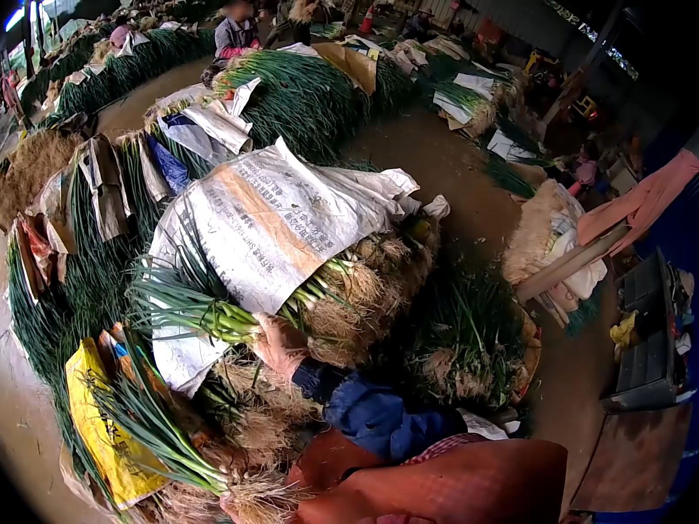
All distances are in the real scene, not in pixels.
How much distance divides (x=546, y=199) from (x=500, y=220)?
0.48 metres

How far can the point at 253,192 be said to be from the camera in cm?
71.1

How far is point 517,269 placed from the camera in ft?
5.21

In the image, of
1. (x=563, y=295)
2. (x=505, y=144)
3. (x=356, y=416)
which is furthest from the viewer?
(x=505, y=144)

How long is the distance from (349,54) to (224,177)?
74.22 inches

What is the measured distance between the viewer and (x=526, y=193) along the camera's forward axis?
2.19 m

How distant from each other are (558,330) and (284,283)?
2020 mm

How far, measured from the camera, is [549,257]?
136.7 cm

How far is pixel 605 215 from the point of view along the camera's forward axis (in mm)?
889

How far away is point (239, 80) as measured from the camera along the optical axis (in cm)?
135.0

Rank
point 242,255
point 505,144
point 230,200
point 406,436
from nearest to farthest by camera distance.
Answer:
point 406,436 → point 242,255 → point 230,200 → point 505,144

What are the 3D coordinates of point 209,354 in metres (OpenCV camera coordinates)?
(-0.351, 0.237, 0.578)

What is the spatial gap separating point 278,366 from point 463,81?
3.31 metres

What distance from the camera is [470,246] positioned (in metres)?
1.74

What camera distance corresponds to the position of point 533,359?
1.42m

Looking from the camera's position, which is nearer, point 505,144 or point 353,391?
point 353,391

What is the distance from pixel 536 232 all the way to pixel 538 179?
48.15 inches

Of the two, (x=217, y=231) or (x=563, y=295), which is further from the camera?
(x=563, y=295)

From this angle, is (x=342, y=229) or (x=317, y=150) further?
(x=317, y=150)

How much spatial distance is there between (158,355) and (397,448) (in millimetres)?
648

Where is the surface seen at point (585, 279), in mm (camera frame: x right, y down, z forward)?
(1546, 148, 1254)

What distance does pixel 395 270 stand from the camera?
701 mm

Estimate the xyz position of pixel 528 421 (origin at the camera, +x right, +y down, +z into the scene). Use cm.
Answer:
(110.2, 102.5, 117.5)
